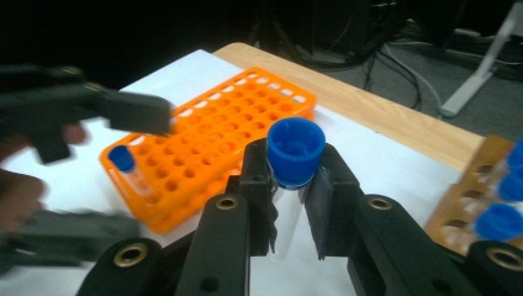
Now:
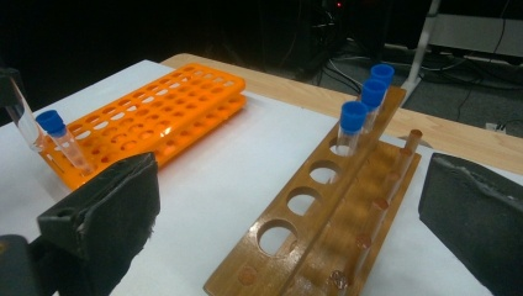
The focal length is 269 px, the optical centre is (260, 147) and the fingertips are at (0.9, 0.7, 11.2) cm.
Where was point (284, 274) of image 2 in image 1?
out of view
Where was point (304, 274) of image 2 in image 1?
out of view
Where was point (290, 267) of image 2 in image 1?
out of view
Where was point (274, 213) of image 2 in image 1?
out of view
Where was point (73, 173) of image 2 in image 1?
[136, 199]
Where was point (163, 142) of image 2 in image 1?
[230, 169]
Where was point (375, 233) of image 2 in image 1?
out of view
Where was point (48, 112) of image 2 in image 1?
[119, 149]
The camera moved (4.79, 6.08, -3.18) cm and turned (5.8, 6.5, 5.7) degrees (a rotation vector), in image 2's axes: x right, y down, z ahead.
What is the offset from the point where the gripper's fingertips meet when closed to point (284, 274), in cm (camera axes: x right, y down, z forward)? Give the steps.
Match in image 1: out of view, so can't triangulate
Estimated depth ≈ 13.7 cm
Right of the camera = (x - centre x) · depth / focal length = (284 - 260) · 13.7 / 269 = 1.2 cm
Down from the camera = (y - centre y) · depth / focal length = (274 - 147) · 13.7 / 269 = 6.5 cm
From the fingertips = (right, down, depth) - fingertips = (1.2, 6.5, 13.7) - (0.9, 0.7, 11.2) = (0.3, 5.8, 2.5) cm
Between the fingers? no
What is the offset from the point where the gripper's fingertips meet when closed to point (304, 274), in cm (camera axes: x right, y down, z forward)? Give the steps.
Match in image 1: out of view, so can't triangulate
Estimated depth ≈ 20.4 cm
Right of the camera = (x - centre x) · depth / focal length = (304 - 260) · 20.4 / 269 = 3.3 cm
Down from the camera = (y - centre y) · depth / focal length = (274 - 147) · 20.4 / 269 = 9.6 cm
From the fingertips = (right, down, depth) - fingertips = (3.3, 9.6, 20.4) - (0.9, 0.7, 11.2) = (2.4, 8.9, 9.2) cm
Between the fingers? no
